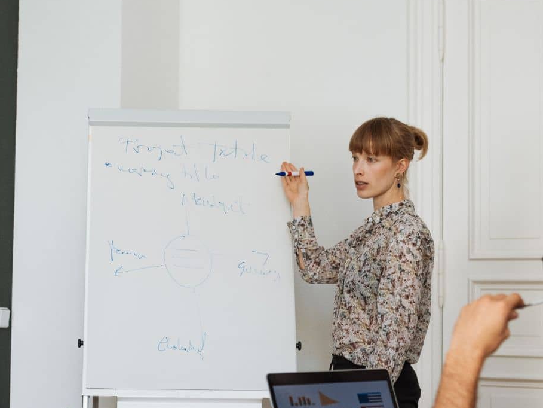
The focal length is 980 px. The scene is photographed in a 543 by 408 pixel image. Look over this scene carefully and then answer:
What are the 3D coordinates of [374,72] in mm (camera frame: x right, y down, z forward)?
(414, -535, 4141)

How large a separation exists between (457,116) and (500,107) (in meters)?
0.17

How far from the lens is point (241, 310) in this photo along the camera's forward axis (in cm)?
349

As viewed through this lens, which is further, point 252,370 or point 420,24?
point 420,24

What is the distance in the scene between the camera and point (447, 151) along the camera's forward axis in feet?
13.2

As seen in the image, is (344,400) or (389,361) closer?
(344,400)

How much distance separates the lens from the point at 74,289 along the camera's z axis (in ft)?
12.7

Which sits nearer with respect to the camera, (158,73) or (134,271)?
(134,271)

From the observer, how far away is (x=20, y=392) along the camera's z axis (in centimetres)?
384

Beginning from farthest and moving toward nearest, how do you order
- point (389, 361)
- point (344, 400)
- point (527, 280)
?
point (527, 280) → point (389, 361) → point (344, 400)

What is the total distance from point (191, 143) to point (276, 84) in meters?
0.79

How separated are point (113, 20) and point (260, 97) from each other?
728mm

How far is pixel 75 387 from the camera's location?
387 cm

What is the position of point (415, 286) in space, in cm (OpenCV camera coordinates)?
(46, 27, 322)

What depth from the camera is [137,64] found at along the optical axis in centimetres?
404

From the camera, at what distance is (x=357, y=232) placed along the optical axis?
3.43m

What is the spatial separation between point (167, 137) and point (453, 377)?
2159 millimetres

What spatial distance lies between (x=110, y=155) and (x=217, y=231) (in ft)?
1.56

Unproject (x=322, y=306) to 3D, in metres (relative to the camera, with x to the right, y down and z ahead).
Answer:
(0.21, 0.43, 4.13)

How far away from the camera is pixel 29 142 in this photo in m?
3.96

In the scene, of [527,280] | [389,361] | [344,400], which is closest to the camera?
[344,400]

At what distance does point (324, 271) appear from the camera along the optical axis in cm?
353

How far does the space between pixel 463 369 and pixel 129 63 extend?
2663mm
